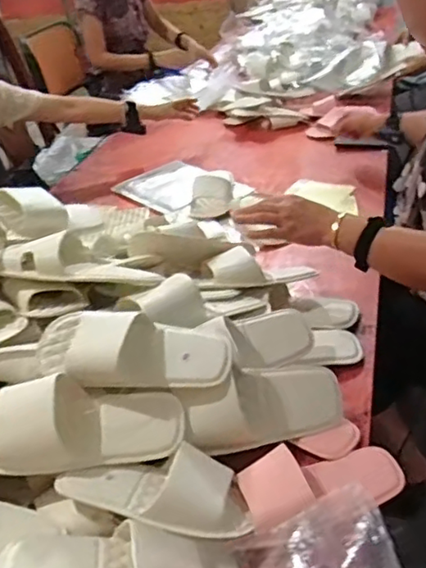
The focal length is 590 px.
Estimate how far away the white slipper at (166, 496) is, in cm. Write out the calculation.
Edges: (63, 475), (248, 533)
True span across the line of sight ≈ 21.8 cm
Span in the image = √((248 - 63)² + (533 - 475)²) = 194 px
Distance = focal length · true span / span in the image = 590 · 21.8 / 194 = 66.3 cm
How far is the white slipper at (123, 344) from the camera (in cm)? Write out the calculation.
Edges: (37, 347), (232, 352)
True span across the line of sight ≈ 24.2 cm
Span in the image = √((232 - 37)² + (352 - 347)²) = 195 px
Distance = focal length · true span / span in the image = 590 · 24.2 / 195 = 73.2 cm
